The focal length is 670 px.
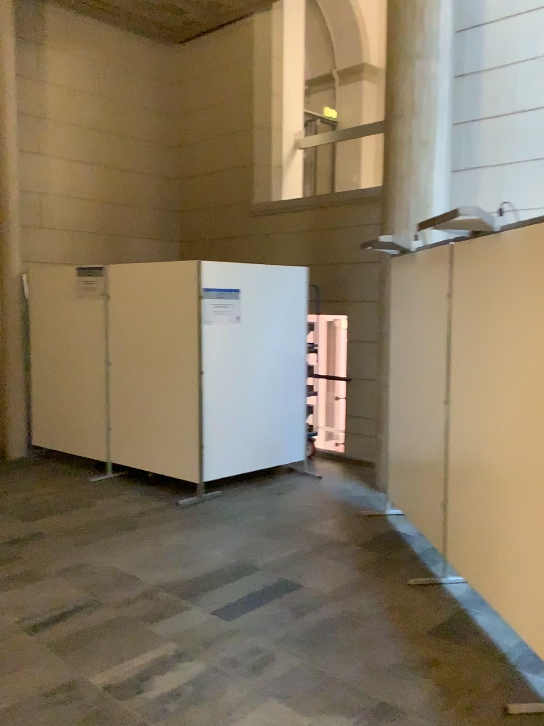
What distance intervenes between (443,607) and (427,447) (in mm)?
1033

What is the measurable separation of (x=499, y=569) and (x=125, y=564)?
2154 mm

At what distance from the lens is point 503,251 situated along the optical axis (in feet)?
10.3

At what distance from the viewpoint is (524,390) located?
115 inches

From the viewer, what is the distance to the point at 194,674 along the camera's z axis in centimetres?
286

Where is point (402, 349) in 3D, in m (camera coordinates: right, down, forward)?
(0.89, -0.09, 4.56)

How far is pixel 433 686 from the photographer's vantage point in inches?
109

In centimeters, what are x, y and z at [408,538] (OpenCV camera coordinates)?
(91, 117, 445)

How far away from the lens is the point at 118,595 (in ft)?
11.8

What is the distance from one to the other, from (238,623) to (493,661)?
1199mm

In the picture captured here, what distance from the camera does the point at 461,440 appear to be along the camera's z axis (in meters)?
3.64

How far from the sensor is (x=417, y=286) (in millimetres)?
4270

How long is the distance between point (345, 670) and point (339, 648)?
0.18 m

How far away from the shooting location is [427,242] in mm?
3982

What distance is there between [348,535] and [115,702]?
2.21m

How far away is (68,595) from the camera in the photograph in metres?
3.59

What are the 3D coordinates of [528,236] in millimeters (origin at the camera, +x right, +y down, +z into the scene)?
(1104, -547, 2875)
